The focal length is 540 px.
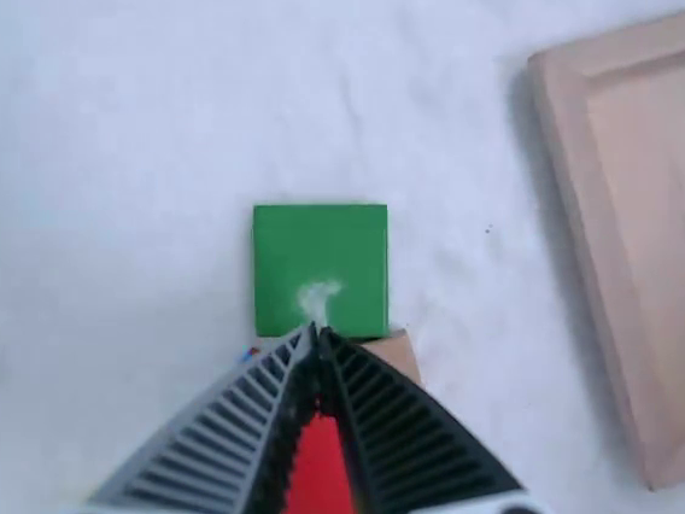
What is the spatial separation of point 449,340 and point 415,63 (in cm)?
7.6

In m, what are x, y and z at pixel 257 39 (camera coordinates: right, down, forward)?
(-0.023, -0.058, 0.146)

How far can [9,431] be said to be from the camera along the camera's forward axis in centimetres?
15.6

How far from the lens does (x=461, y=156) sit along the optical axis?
146 millimetres

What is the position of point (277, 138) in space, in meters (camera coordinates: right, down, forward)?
(-0.018, -0.032, 0.147)

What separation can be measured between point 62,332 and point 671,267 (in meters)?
0.168

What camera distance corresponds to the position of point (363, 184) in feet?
0.484

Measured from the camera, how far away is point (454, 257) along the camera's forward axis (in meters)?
0.148

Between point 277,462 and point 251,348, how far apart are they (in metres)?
0.062

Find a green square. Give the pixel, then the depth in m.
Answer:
[321,261], 0.142 m

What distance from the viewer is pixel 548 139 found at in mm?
144

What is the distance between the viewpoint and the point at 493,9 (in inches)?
5.62

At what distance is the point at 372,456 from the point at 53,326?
108 millimetres

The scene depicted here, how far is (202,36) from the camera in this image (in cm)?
14.6

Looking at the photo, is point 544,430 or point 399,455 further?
point 544,430

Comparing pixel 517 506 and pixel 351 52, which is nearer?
pixel 517 506

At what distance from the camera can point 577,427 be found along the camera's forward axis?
150 mm
